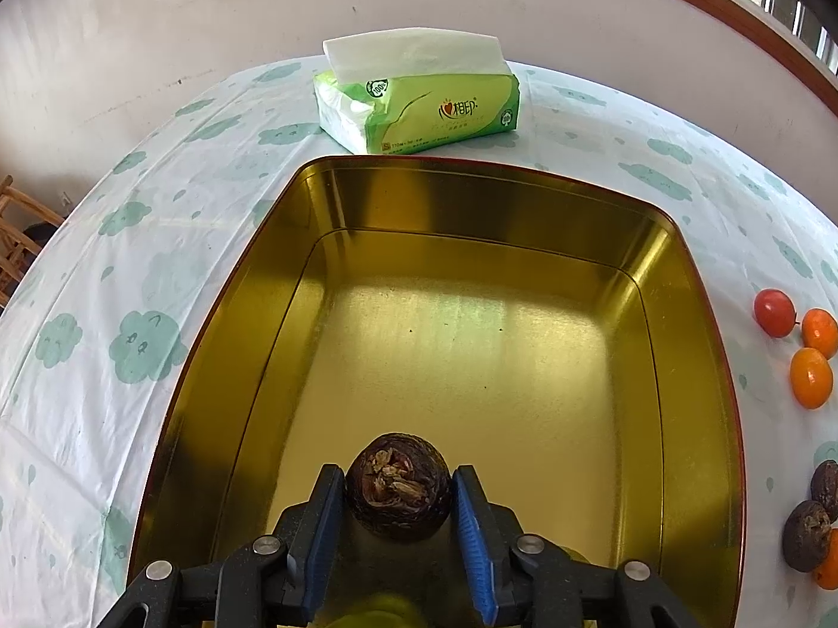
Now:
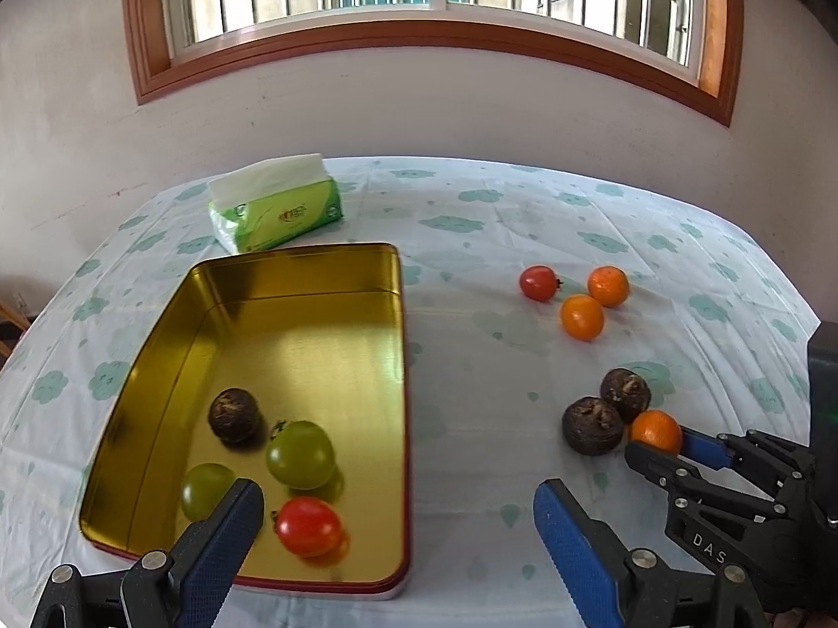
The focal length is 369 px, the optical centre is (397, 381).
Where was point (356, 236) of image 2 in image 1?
[542, 162]
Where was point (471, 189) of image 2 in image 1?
[657, 137]
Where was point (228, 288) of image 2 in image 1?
[358, 206]
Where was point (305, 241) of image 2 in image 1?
[468, 152]
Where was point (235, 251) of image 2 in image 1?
[362, 148]
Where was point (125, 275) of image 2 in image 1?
[178, 171]
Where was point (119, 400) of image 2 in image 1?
[153, 469]
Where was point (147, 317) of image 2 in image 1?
[207, 239]
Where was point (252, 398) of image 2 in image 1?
[441, 468]
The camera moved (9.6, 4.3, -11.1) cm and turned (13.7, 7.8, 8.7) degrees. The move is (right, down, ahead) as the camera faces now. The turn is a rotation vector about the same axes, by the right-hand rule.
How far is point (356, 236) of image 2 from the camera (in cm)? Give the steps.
Match in image 1: (542, 162)
Lens distortion: too large to triangulate
Depth ~ 37.1 cm
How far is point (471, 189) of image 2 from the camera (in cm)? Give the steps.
Match in image 1: (657, 137)
Lens distortion: too large to triangulate
Depth ~ 45.7 cm
